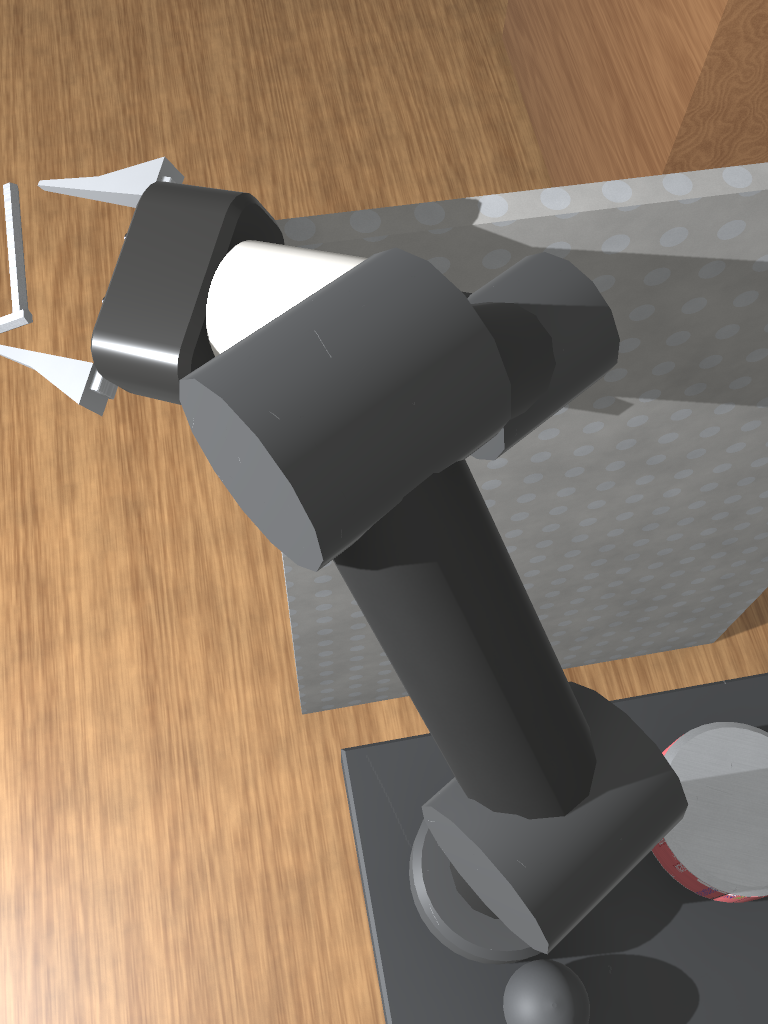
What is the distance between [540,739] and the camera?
0.328 metres

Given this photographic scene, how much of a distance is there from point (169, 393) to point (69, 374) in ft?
0.203

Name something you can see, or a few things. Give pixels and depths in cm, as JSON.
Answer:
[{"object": "ball", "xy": [545, 995], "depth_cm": 46.2}]

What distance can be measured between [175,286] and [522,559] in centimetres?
61.1

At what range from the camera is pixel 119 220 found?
174.6cm

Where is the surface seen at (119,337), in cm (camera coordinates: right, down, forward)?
(-12.6, -8.3, 49.1)

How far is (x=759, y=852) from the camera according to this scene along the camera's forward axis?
498 millimetres

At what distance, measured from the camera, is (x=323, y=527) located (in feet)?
0.869

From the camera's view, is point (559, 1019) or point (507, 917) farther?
point (559, 1019)

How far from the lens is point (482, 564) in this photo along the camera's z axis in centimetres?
30.2

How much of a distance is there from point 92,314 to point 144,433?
0.244 m

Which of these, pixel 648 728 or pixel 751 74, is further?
pixel 751 74

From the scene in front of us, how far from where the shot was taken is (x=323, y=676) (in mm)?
1247

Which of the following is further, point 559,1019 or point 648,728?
point 648,728

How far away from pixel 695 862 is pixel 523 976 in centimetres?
9.9

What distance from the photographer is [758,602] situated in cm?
147.6

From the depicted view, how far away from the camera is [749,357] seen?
2.482 feet

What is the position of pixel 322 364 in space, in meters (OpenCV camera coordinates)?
(-0.016, -0.038, 0.264)
